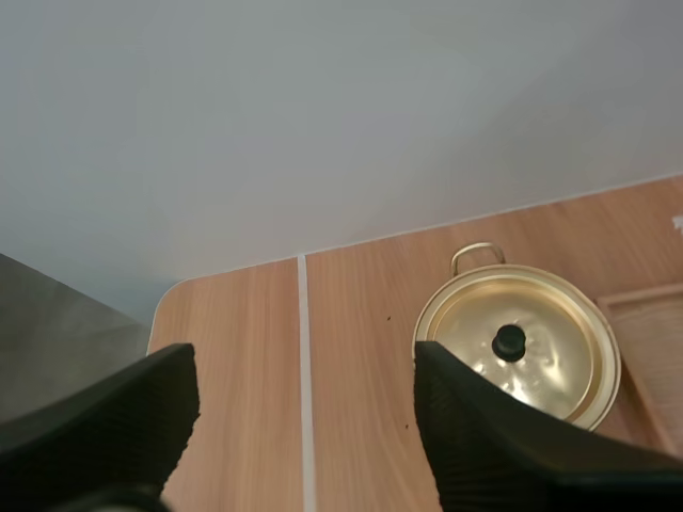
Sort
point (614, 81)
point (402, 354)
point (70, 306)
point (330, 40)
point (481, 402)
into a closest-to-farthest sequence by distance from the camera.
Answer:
point (481, 402)
point (330, 40)
point (614, 81)
point (402, 354)
point (70, 306)

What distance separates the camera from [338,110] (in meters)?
0.375

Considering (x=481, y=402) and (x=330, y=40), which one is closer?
(x=481, y=402)

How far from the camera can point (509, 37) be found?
32.9cm

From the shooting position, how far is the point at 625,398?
0.383 metres

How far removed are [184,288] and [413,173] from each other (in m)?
0.363

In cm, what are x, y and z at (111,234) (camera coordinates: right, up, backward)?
(-28.8, 2.5, -50.0)

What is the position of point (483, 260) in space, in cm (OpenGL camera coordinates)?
(16.2, -0.7, -49.9)

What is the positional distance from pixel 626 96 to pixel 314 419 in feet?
1.467

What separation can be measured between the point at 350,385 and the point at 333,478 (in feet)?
0.304

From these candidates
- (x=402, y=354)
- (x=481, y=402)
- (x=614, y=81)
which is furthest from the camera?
(x=402, y=354)

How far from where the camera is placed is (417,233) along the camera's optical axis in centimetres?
54.5

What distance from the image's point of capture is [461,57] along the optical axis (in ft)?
1.116

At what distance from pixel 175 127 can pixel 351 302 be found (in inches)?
10.79

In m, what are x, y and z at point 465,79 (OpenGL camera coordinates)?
(0.101, 0.153, -0.359)

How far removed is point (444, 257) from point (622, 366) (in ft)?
0.707

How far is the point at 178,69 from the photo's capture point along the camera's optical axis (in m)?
0.328

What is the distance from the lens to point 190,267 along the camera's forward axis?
22.62 inches

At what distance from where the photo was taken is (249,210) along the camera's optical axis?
485mm

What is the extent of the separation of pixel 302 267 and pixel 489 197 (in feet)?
0.835

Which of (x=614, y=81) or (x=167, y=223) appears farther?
(x=167, y=223)

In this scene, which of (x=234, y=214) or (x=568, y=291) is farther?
(x=234, y=214)

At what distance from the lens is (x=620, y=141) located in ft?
1.439
